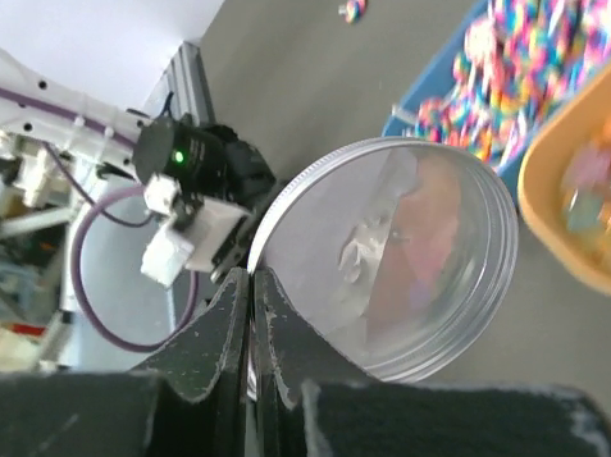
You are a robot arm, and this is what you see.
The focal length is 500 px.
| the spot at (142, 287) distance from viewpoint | 74.0 centimeters |
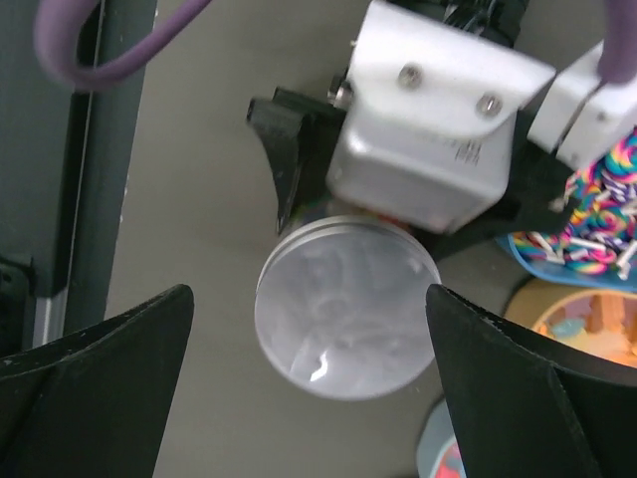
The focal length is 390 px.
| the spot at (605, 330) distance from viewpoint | 25.9 centimeters |
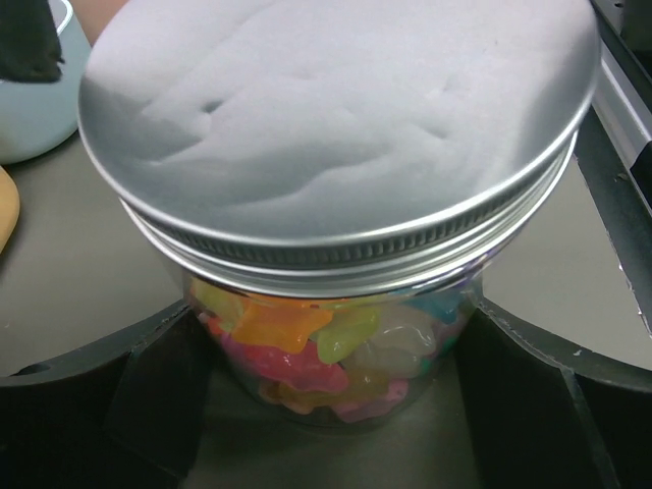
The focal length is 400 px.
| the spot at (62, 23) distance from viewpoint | 19.2 centimeters |
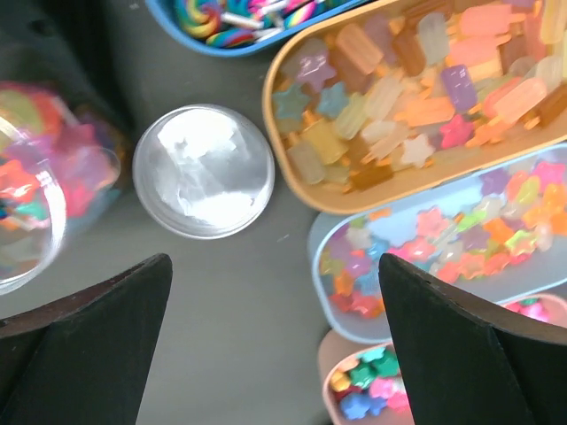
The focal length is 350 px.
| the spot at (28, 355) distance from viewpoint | 6.4 centimeters |
